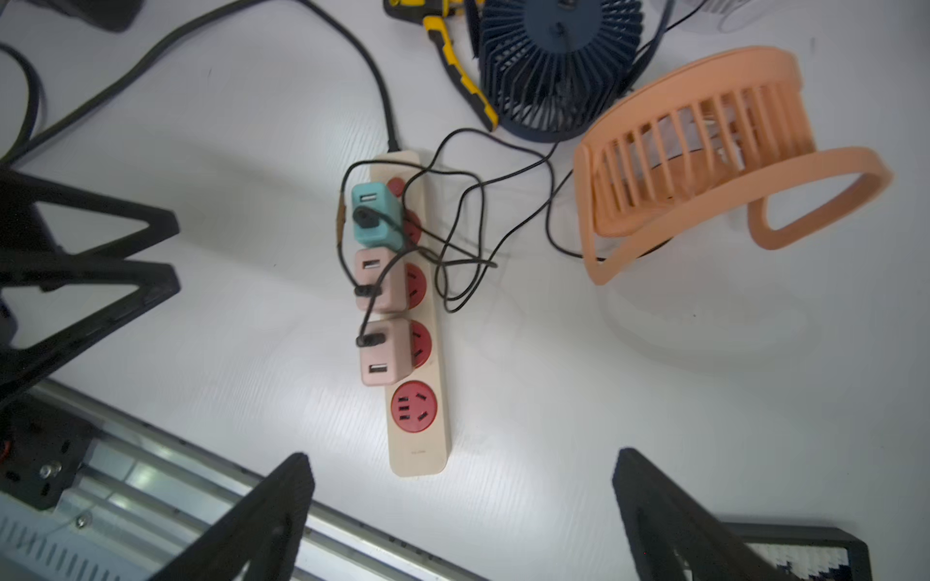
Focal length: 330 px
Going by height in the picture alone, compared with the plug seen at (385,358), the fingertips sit lower.
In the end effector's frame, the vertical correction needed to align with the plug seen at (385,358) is 5 centimetres down.
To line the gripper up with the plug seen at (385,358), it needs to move 5 centimetres to the left.
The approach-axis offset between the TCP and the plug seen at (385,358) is 11 centimetres.
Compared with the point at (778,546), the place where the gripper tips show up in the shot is higher.
